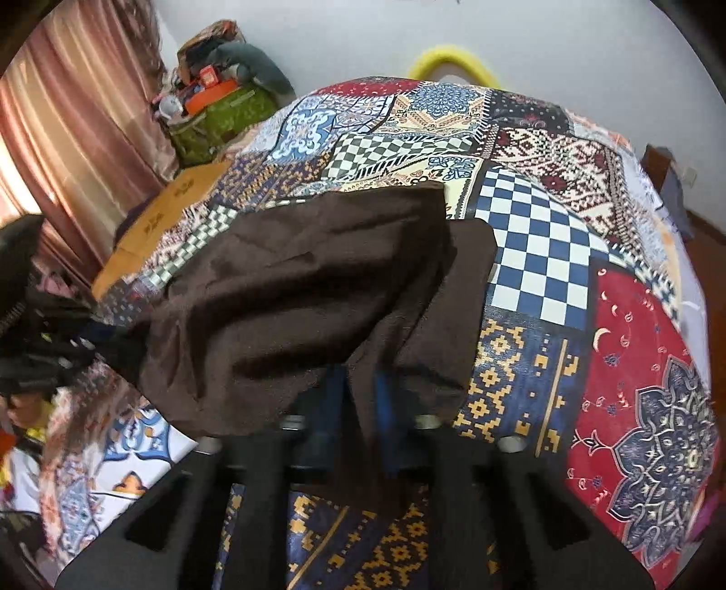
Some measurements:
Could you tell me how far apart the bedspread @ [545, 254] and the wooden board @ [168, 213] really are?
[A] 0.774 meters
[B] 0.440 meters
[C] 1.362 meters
A
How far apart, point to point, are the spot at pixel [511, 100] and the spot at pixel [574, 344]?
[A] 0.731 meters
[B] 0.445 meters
B
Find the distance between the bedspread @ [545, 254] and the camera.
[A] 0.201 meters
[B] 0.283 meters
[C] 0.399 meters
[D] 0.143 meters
D
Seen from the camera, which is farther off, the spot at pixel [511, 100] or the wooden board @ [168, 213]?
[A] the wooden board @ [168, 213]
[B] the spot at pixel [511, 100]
A
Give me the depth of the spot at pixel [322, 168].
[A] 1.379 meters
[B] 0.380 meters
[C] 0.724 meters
B
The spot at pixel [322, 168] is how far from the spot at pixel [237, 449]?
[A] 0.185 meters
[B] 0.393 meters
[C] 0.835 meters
B
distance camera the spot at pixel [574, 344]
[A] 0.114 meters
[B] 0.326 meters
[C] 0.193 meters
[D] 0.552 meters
A
